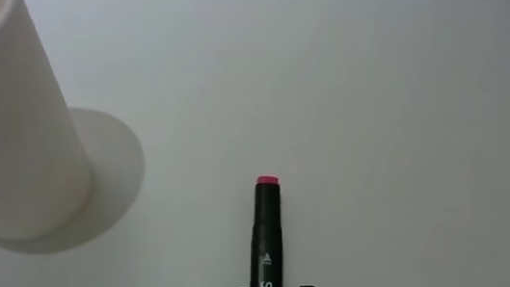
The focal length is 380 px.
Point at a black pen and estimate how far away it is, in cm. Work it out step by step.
Position in the image: (266, 247)
Endpoints: (250, 279), (281, 279)
Size in pixels = 281 − 250 = 31 px
Physical size ≈ 1.4 cm
Distance = focal length × physical size / size in pixels = 380 × 1.4 / 31 = 17.2 cm
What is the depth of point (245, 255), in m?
0.215
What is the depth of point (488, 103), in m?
0.277
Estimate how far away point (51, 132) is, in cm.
16.2
